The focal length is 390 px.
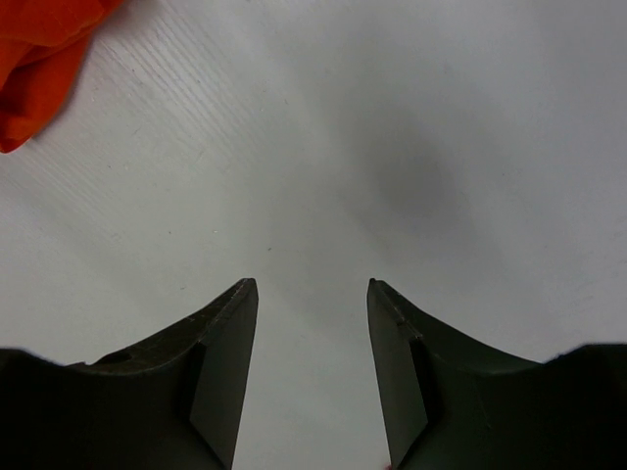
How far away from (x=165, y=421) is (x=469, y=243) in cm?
21.6

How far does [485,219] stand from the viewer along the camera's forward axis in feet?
0.756

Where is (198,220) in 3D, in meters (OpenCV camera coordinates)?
(-0.068, -0.008, 0.236)

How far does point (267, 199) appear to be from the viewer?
22.8cm

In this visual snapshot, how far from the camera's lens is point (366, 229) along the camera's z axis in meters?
0.236

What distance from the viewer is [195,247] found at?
24.5cm

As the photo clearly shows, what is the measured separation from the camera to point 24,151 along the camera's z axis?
217 millimetres

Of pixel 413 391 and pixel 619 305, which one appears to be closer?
pixel 413 391

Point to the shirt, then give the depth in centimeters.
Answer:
(39,59), 18.2 centimeters

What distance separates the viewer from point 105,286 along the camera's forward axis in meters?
0.262

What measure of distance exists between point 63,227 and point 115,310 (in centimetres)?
6.9

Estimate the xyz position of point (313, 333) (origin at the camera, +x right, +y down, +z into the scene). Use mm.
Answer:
(3, 72, 277)

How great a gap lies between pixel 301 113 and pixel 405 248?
104 mm

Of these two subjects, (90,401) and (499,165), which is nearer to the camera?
(90,401)

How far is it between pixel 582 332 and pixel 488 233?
116 mm

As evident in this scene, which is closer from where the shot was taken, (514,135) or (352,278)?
(514,135)

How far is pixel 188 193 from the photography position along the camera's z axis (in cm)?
22.7

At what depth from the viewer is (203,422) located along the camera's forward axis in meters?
0.083
